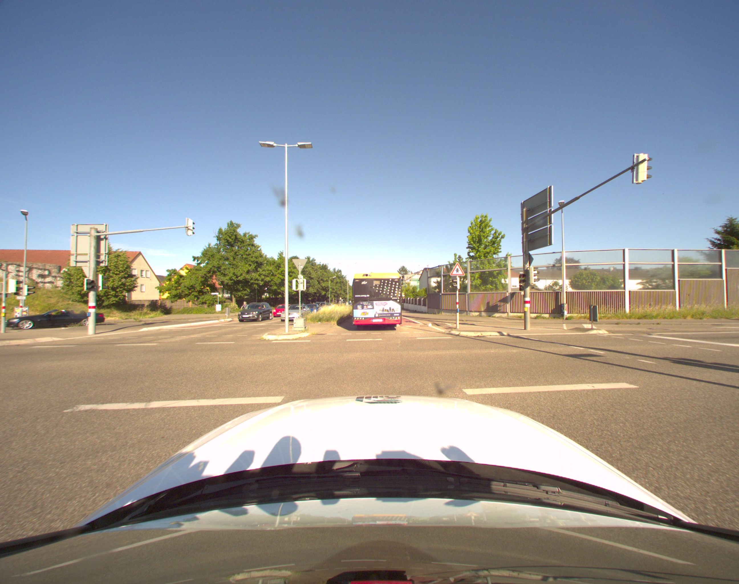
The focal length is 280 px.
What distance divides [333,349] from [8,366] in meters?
8.39

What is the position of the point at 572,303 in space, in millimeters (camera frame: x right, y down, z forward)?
(15290, 1028, 21358)

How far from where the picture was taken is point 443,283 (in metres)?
30.7

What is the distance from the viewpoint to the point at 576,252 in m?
21.5

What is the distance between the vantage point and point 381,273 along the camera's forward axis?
46.0 ft

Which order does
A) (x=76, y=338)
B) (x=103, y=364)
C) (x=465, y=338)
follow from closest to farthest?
1. (x=103, y=364)
2. (x=465, y=338)
3. (x=76, y=338)

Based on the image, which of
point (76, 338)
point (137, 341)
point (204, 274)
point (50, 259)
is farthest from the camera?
point (50, 259)

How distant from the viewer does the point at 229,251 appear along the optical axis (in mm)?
40407

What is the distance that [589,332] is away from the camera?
12.5 m

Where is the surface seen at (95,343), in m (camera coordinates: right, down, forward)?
(-11.81, 2.21, 11.68)

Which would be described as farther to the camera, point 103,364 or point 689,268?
point 689,268

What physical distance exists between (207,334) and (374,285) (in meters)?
9.15

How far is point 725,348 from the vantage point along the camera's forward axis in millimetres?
8305

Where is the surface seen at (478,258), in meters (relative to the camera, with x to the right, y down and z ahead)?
(10.84, -3.25, 28.81)

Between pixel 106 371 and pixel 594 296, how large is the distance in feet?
89.3

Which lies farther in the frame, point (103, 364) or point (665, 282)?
point (665, 282)

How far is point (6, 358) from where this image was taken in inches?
333

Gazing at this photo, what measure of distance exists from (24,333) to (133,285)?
12.7m

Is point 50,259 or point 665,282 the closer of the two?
point 665,282

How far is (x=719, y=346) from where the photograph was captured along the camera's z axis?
339 inches

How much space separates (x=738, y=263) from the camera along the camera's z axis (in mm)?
21451

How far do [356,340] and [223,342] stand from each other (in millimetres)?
5552

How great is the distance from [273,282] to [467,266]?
37062 mm
